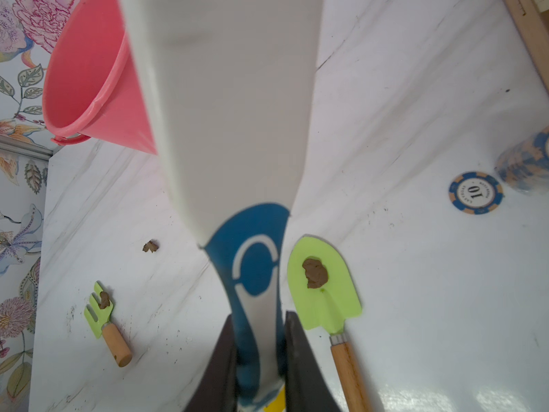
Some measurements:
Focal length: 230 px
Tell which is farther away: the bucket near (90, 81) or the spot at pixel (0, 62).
the spot at pixel (0, 62)
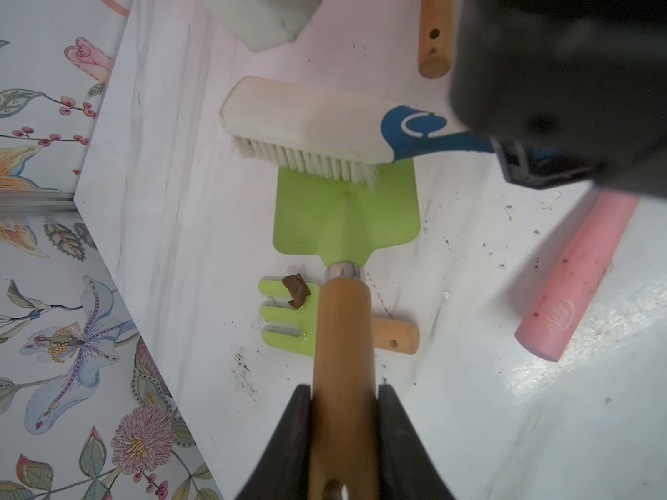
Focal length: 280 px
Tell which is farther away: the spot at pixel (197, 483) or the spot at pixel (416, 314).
the spot at pixel (197, 483)
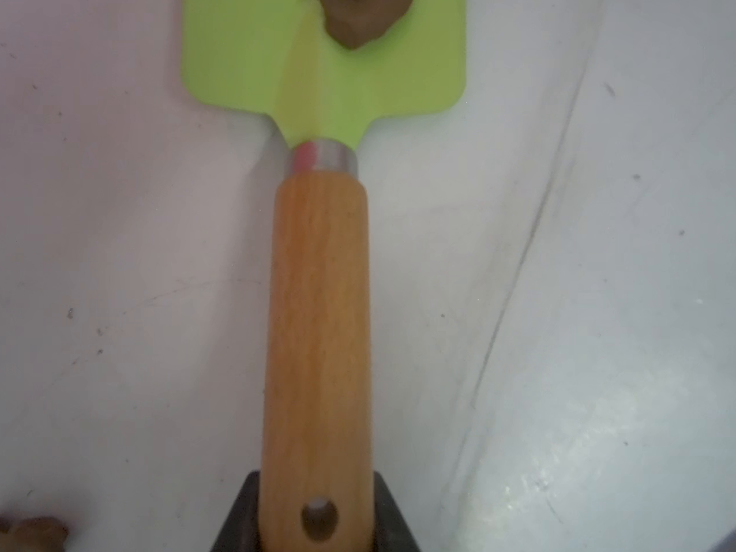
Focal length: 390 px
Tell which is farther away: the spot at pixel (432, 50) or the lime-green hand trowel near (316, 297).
the spot at pixel (432, 50)
